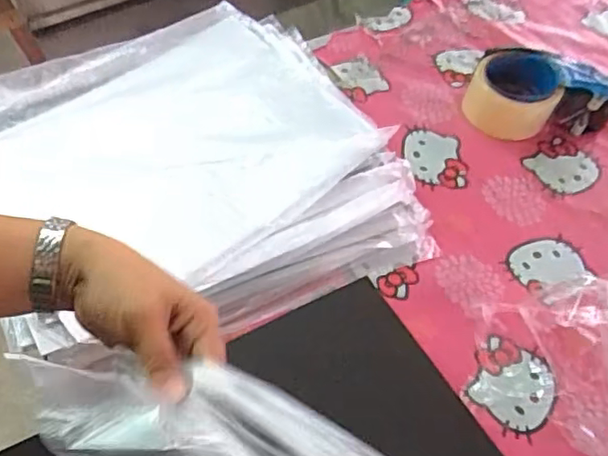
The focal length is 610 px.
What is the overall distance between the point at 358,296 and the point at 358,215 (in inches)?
3.66

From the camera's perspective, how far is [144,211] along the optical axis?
1.945 feet

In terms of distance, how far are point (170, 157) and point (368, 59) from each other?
1.033 feet

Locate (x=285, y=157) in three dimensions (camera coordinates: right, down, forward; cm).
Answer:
(-2.1, -7.2, 63.9)

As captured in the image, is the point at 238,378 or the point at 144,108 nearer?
the point at 238,378

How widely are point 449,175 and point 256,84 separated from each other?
23.7 cm

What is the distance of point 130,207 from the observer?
0.595 metres

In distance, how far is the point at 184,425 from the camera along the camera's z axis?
31.0 cm

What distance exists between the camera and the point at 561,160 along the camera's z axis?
753 mm

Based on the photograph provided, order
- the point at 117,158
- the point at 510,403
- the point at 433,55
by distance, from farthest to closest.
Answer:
the point at 433,55 → the point at 117,158 → the point at 510,403

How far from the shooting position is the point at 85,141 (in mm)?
626

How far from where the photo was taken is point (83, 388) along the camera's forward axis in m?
0.312

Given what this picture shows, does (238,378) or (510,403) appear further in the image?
(510,403)

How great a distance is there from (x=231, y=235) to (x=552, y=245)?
0.340 metres

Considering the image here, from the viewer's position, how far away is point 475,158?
2.398 ft

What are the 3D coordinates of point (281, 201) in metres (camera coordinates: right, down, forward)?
(-0.023, -0.025, 0.593)

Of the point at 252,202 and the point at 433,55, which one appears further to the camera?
the point at 433,55

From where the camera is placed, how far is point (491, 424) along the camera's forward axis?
21.81 inches

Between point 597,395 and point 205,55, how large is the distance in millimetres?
517

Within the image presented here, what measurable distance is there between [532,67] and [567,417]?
0.392 meters

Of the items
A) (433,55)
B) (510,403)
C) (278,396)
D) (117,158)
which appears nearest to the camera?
(278,396)

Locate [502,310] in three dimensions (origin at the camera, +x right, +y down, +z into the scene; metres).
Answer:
(0.181, 0.078, 0.607)

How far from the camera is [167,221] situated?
582 millimetres
